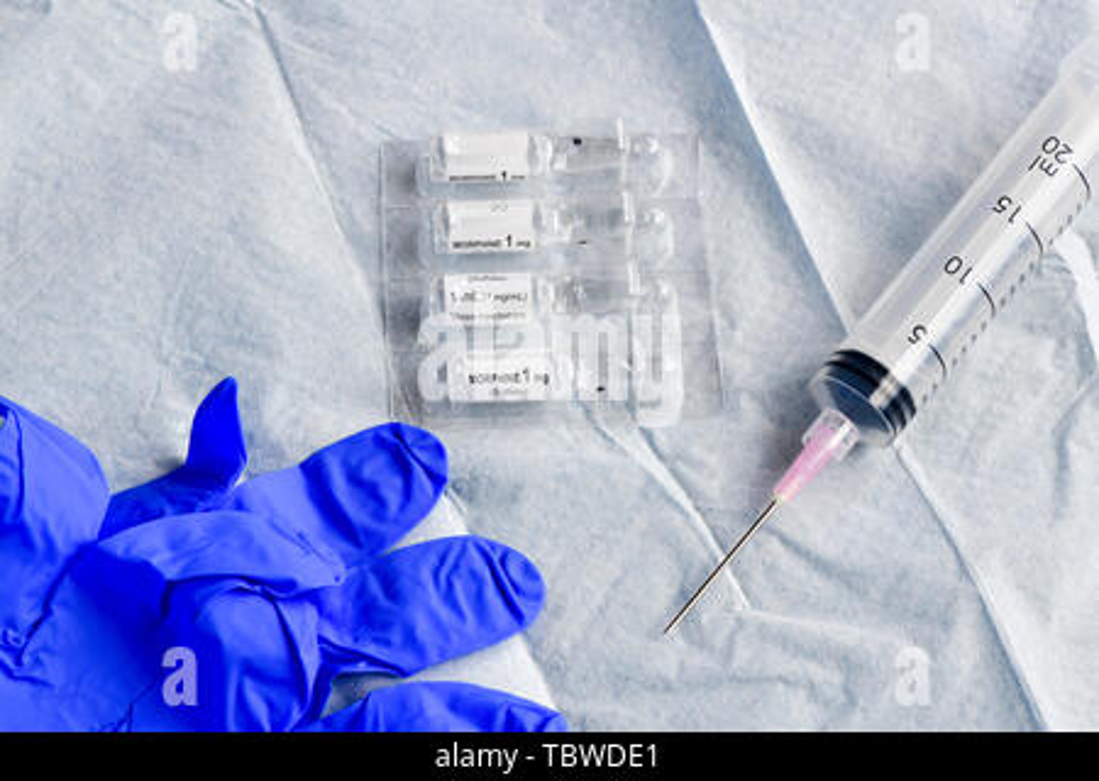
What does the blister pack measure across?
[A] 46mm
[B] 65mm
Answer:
B
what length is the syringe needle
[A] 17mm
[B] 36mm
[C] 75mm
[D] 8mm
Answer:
B
